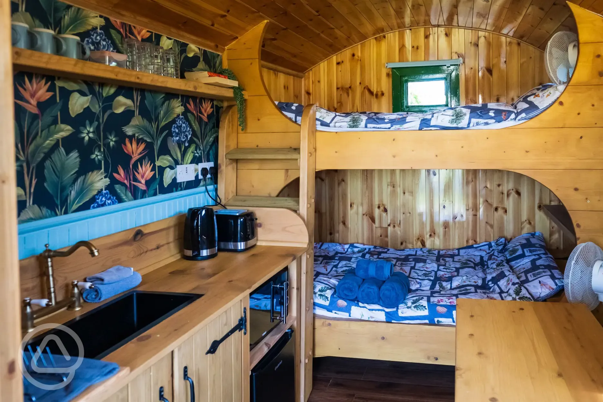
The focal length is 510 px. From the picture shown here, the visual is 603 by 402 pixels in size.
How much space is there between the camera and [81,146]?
1.79 meters

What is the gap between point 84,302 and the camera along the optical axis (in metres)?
1.68

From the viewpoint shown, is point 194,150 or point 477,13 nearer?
point 194,150

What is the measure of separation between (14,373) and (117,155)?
1331mm

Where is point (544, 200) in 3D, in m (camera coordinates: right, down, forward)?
(1.95, 0.00, 4.11)

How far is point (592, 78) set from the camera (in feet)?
8.13

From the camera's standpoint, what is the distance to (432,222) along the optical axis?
4379 millimetres

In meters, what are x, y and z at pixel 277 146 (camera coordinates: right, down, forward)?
(-0.13, -0.30, 2.82)

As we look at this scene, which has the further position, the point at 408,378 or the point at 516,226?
the point at 516,226

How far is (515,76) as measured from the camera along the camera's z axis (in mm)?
4129

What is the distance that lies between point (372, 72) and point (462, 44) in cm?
76

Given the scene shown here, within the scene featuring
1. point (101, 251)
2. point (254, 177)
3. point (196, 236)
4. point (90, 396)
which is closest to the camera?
point (90, 396)

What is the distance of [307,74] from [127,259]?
3.02 meters

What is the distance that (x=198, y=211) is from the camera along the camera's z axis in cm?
224

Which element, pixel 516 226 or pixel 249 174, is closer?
pixel 249 174

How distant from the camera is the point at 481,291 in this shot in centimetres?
294

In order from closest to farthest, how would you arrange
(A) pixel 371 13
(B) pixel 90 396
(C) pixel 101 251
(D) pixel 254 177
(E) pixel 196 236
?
(B) pixel 90 396
(C) pixel 101 251
(E) pixel 196 236
(D) pixel 254 177
(A) pixel 371 13

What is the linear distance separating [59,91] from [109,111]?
0.87 ft

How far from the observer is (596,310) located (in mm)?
2512

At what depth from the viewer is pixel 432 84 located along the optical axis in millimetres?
4309

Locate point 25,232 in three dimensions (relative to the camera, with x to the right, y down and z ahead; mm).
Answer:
(-825, 93, 1536)

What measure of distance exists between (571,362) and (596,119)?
1528 mm

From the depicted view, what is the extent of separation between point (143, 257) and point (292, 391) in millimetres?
941
